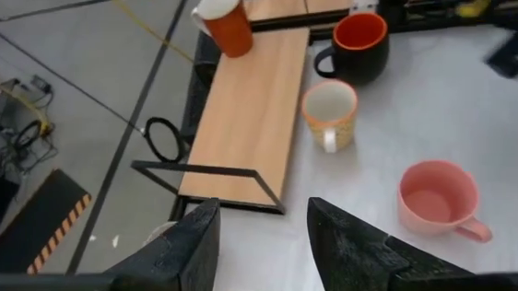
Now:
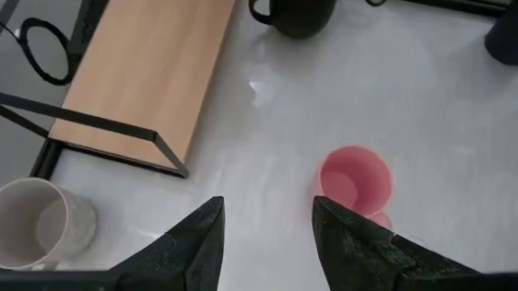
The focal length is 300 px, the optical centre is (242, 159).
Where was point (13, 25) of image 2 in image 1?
[139, 125]
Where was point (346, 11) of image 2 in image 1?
[404, 51]
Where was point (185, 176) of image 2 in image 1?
[283, 212]
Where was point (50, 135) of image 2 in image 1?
[179, 193]
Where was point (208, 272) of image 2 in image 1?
on the gripper
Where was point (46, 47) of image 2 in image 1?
[162, 138]
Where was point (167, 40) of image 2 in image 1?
[255, 109]
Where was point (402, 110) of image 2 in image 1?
[483, 123]
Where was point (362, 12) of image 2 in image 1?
[420, 48]
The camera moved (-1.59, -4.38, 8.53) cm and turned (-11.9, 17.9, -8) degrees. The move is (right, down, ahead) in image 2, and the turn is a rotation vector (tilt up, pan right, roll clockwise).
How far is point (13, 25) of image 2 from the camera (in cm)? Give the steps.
In image 1: (139, 125)
Lens distortion: small
Corrected for the turn = (139, 125) rotated by (11.9, -17.9, 8) degrees = (19, 21)
Parallax in x = 19 - 13 = 6 px, too small to triangulate
Estimated depth: about 151.2 cm
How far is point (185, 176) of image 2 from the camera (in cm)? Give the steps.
In image 1: (283, 212)
Lens distortion: small
Corrected for the turn = (283, 212) rotated by (11.9, -17.9, 8) degrees = (185, 148)
Parallax in y = 148 - 176 = -28 px
Pixels from centre = 148 - 159 = -11 px
Depth = (focal length * move down - pixels from centre * move ahead) / parallax = (300 * (-4.38) - (-11) * 8.53) / (-28) = (-1314 - (-93.83)) / (-28) = -1220.17 / (-28) = 43.6 cm
